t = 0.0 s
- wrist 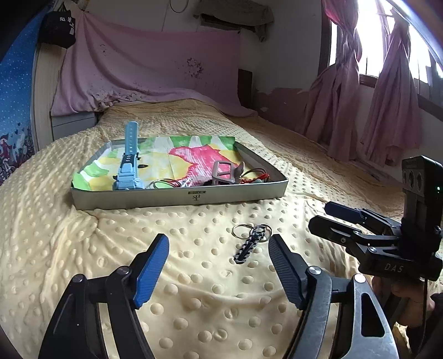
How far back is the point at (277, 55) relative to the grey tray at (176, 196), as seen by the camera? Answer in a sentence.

The extra depth of the point at (277, 55) over the grey tray at (176, 196) is 92.9 centimetres.

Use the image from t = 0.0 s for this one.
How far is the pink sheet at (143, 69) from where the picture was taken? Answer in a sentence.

The depth at the pink sheet at (143, 69) is 107.8 centimetres.

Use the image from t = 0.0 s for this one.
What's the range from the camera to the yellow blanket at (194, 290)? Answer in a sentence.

From where the picture was taken, the yellow blanket at (194, 290) is about 12.2 centimetres away.

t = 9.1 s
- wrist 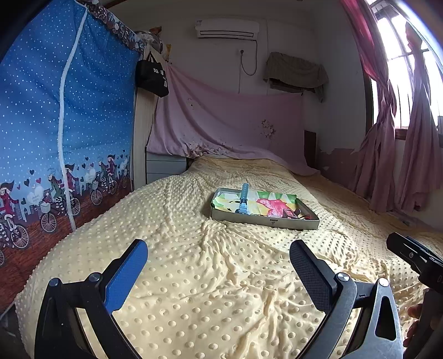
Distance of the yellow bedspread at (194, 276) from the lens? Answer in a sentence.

Along the camera's viewing axis, the yellow bedspread at (194, 276) is 26.7 centimetres out.

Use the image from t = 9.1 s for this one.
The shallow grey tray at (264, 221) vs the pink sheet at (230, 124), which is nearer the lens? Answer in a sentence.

Depth-wise, of the shallow grey tray at (264, 221) and the pink sheet at (230, 124), the nearer is the shallow grey tray.

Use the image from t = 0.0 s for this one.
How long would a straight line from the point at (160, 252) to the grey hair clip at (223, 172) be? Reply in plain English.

Straight-line distance, the point at (160, 252) to the grey hair clip at (223, 172): 18.9 centimetres.

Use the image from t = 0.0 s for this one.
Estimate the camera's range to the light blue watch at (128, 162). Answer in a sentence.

The light blue watch at (128, 162) is at a depth of 19.8 centimetres.

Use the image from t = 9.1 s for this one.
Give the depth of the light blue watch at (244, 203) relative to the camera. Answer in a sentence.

The range from the camera to the light blue watch at (244, 203) is 48.7 centimetres.

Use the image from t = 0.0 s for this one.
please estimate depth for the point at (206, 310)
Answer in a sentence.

The point at (206, 310) lies at roughly 11.1 centimetres from the camera.

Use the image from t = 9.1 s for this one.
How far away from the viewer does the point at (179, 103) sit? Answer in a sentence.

The point at (179, 103) is at a depth of 164.3 centimetres.

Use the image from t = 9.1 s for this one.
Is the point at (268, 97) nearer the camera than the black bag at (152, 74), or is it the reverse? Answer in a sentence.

Looking at the point at (268, 97) and the black bag at (152, 74), what sits nearer the lens is the black bag at (152, 74).

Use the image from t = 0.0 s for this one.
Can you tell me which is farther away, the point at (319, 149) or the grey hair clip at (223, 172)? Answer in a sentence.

Comparing the point at (319, 149) with the grey hair clip at (223, 172), the object at greater depth is the point at (319, 149).

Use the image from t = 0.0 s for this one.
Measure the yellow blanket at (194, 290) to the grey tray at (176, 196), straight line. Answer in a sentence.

The estimated distance from the grey tray at (176, 196) to the yellow blanket at (194, 290) is 12.3 centimetres.

